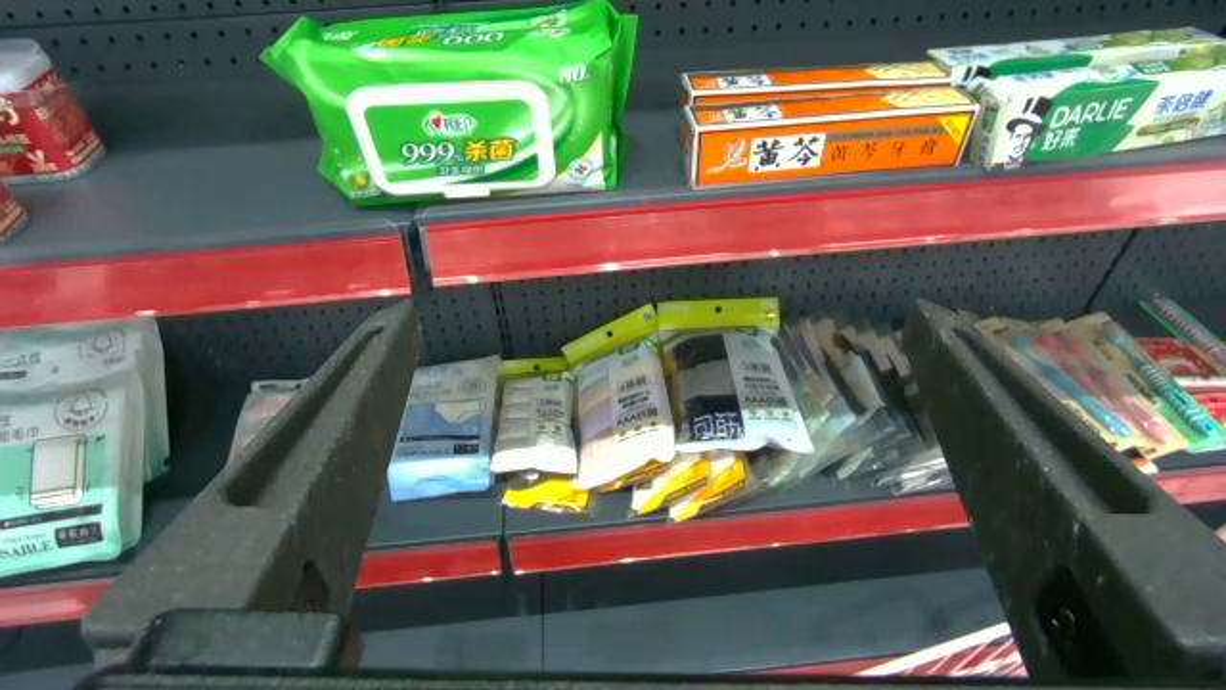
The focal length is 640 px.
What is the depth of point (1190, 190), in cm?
45.4
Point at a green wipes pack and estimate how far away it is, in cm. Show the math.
Location: (466, 102)
Opposite edges: (312, 112), (626, 93)
Apparent size = √((626 − 312)² + (112 − 93)²) = 315 px
True size ≈ 18.4 cm
Depth = focal length × true size ÷ apparent size = 640 × 18.4 ÷ 315 = 37.4 cm
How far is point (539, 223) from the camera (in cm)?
41.5
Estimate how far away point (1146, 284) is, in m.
0.933
